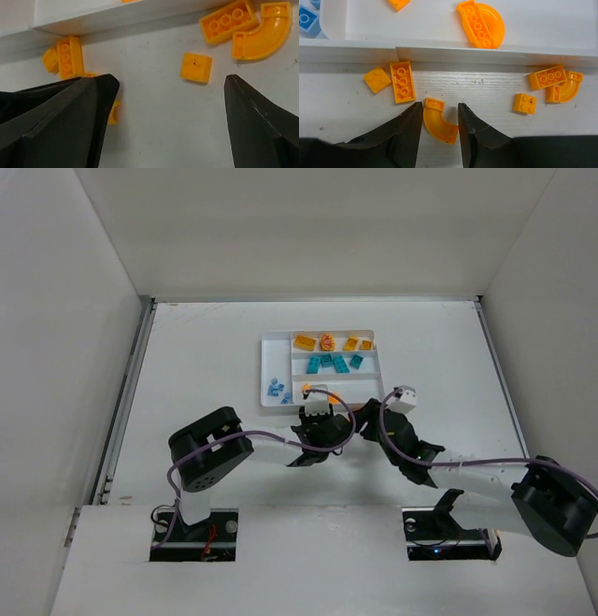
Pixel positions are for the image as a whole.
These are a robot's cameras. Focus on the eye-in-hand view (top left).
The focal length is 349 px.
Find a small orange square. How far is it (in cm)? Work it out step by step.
Pixel: (195, 67)
Edge pixels: (181, 66), (211, 70)
Size in the image = √((211 - 181)² + (70 - 66)²) = 30 px
Real size ≈ 1.8 cm
Distance from the camera = focal length × real size / size in the image = 349 × 1.8 / 30 = 20.9 cm
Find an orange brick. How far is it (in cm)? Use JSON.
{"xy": [228, 21], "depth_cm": 20.7}
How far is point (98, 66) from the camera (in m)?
0.26
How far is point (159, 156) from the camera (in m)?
0.22
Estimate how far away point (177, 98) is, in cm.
22.2
